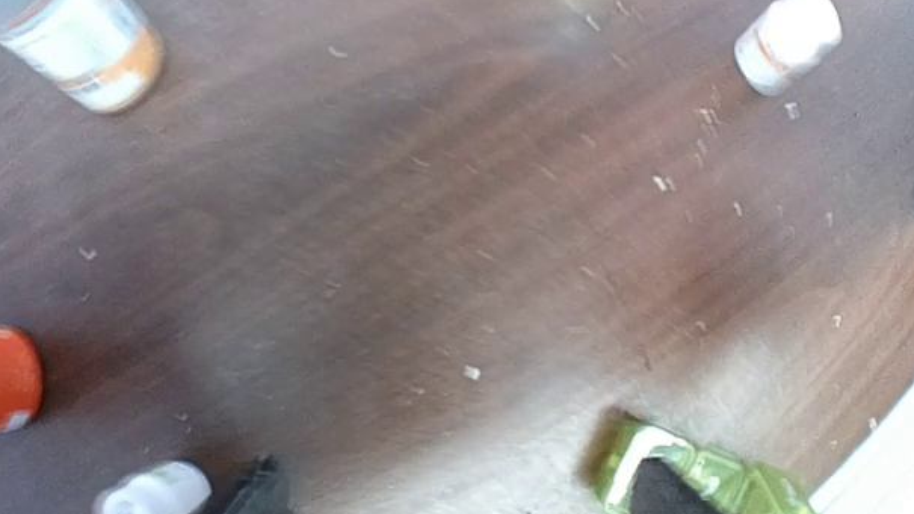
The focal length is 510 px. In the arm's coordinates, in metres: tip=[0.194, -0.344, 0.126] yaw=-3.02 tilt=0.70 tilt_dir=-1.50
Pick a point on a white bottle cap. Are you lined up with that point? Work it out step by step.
White bottle cap: at (136, 513)
Going straight down, the gripper lands at: (450, 426)
Offset right in the image ~ -0.115 m
Offset up in the image ~ -0.038 m
Image right, in the arm's axes = (cos(yaw), sin(yaw)) = (cos(-3.02), sin(-3.02)) = (-0.993, -0.121)
Image up, in the arm's axes = (-sin(yaw), cos(yaw)) = (0.121, -0.993)
Move = offset right * image right + offset up * image up = -0.115 * (-0.993, -0.121) + (-0.038) * (0.121, -0.993) = (0.110, 0.052) m
Target = tip + move = (0.194, -0.344) + (0.110, 0.052) = (0.304, -0.292) m
Length of the move = sqrt(0.110**2 + 0.052**2) = 0.122 m
Lined up (within 0.02 m)? 0.122 >= 0.02, so no
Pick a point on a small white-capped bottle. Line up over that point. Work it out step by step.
Small white-capped bottle: at (798, 29)
Going straight down, the gripper lands at: (450, 426)
Offset right in the image ~ 0.164 m
Offset up in the image ~ 0.171 m
Image right, in the arm's axes = (cos(yaw), sin(yaw)) = (cos(-3.02), sin(-3.02)) = (-0.993, -0.121)
Image up, in the arm's axes = (-sin(yaw), cos(yaw)) = (0.121, -0.993)
Move = offset right * image right + offset up * image up = 0.164 * (-0.993, -0.121) + 0.171 * (0.121, -0.993) = (-0.142, -0.190) m
Target = tip + move = (0.194, -0.344) + (-0.142, -0.190) = (0.052, -0.534) m
Length of the move = sqrt((-0.142)**2 + (-0.190)**2) = 0.237 m
Lined up before moving (within 0.02 m)? 0.237 >= 0.02, so no
